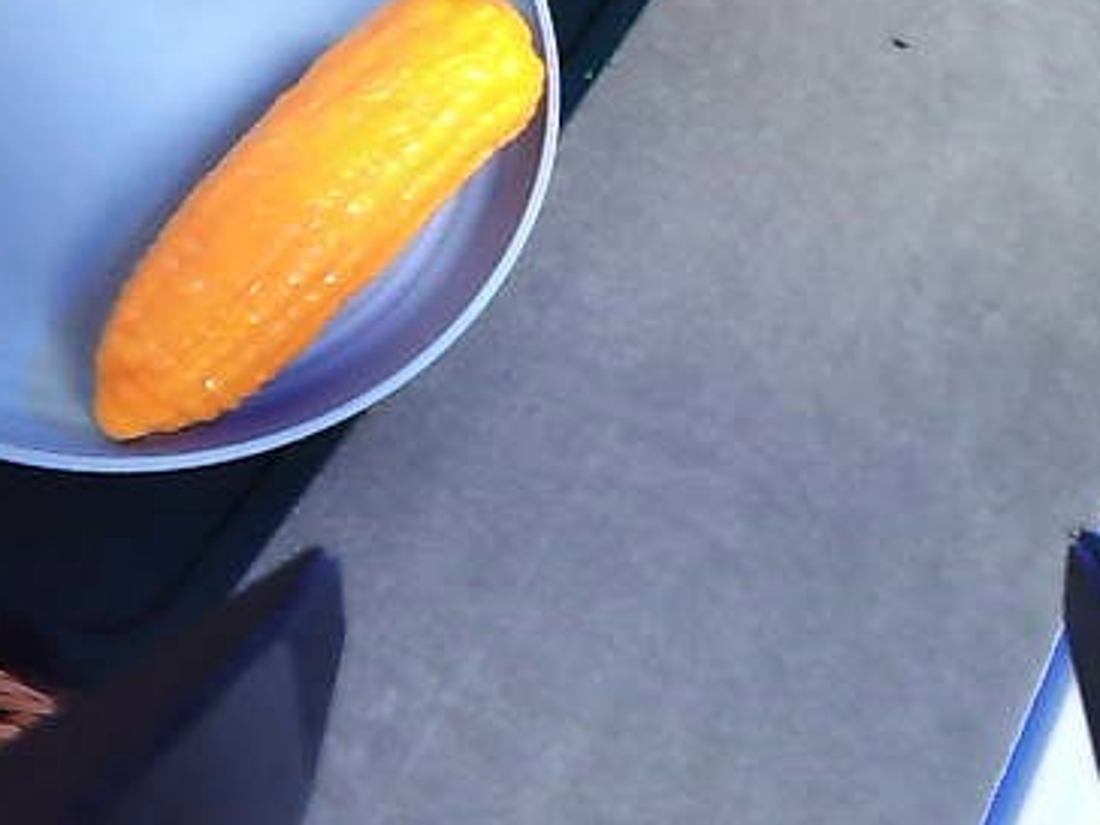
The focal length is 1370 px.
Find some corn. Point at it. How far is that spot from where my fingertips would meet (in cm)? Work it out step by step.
Where the fingertips would meet: pixel (719, 579), depth ≈ 12.3 cm
Corn: pixel (312, 203), depth ≈ 32.1 cm
Ahead = object depth - fingertip depth = 32.1 - 12.3 = 19.8 cm
Right of the fingertips ≈ -9.3 cm
Down from the fingertips ≈ -4.0 cm
Total distance = √(ahead² + right² + down²) = √(19.8² + (-9.3)² + (-4.0)²) = 22.2 cm
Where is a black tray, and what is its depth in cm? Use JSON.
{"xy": [43, 566], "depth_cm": 32.3}
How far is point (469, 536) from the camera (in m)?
0.360
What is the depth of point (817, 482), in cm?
39.6
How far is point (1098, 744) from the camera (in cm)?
11.3
